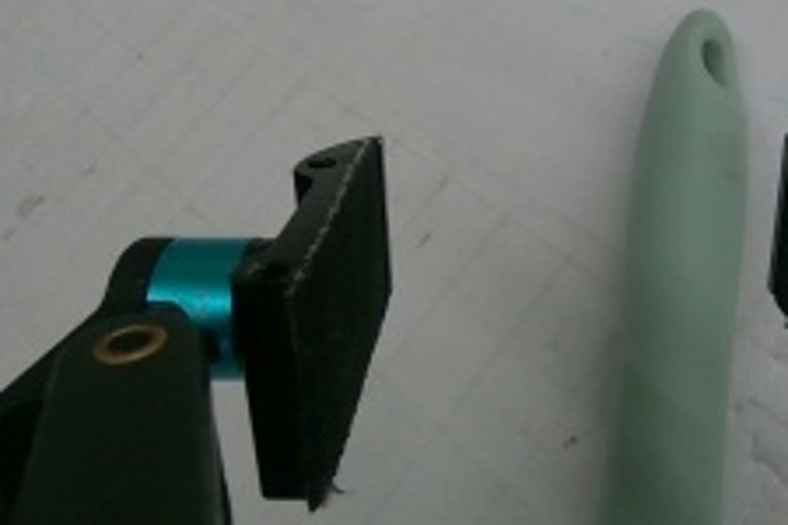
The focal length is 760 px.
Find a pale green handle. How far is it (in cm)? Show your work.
Location: (688, 215)
Edge pixels: (625, 295), (737, 303)
Apparent span = √((737 - 625)² + (303 - 295)²) = 112 px
Physical span ≈ 2.2 cm
Distance from the camera = focal length × physical span / apparent span = 760 × 2.2 / 112 = 14.9 cm
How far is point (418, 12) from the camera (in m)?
0.223
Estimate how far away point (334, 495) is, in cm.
16.7
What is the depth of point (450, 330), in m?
0.177
